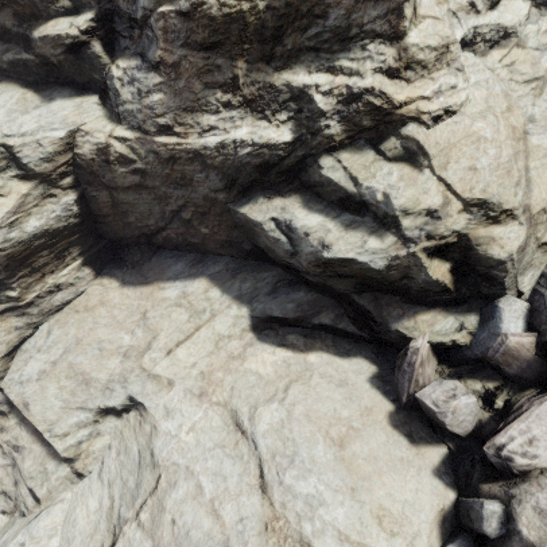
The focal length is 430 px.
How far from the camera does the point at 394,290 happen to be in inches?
204

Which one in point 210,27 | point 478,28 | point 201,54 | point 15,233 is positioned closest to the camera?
point 210,27

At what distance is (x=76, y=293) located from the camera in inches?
264

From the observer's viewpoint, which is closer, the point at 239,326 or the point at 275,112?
the point at 275,112

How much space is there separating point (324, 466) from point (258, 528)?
89cm

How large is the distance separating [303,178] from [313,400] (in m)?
2.70

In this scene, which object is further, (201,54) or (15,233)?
(15,233)

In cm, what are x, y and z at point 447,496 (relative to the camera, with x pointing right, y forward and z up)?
(182, 441, -230)

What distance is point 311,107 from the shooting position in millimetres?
4439

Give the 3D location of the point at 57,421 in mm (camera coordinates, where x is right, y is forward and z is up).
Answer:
(-2984, 6262, -2042)

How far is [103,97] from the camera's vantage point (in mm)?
5252

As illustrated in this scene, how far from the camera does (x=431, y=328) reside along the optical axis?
5.01 meters

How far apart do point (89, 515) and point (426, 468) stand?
4.39 meters

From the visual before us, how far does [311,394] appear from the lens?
538 centimetres

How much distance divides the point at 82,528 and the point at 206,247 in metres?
4.02

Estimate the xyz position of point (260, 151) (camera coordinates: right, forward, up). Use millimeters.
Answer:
(-128, 4812, 1372)

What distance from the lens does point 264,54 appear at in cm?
429

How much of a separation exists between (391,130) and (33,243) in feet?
15.2

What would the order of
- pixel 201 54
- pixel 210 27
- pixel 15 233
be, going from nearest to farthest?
pixel 210 27, pixel 201 54, pixel 15 233

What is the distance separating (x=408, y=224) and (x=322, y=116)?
1438 mm

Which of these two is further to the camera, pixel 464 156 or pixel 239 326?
pixel 239 326

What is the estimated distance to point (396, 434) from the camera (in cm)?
490

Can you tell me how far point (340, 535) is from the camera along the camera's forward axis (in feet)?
13.6
